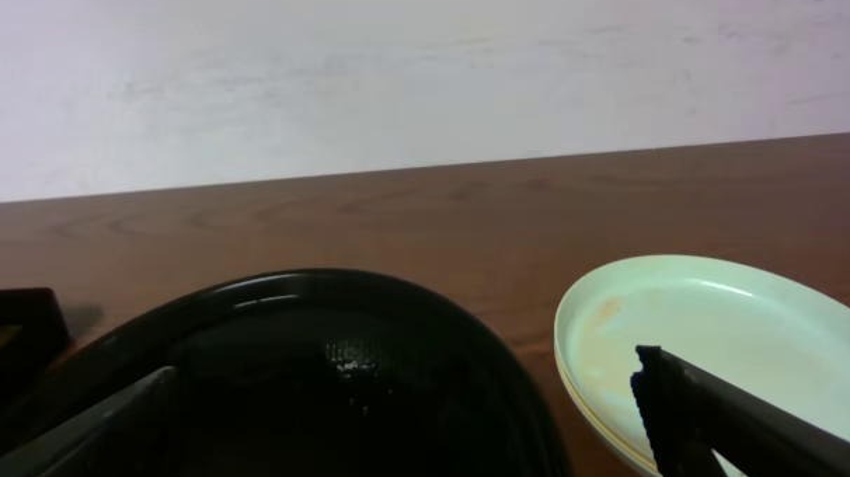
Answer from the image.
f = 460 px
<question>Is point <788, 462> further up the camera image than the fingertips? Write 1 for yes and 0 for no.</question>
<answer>0.</answer>
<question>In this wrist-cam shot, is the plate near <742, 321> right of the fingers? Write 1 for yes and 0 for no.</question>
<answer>1</answer>
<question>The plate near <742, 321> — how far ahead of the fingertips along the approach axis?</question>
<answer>18.1 cm.</answer>
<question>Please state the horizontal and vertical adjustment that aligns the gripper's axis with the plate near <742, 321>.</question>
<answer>Right by 23.0 cm, down by 11.2 cm.</answer>
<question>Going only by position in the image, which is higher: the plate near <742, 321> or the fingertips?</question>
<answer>The plate near <742, 321>.</answer>
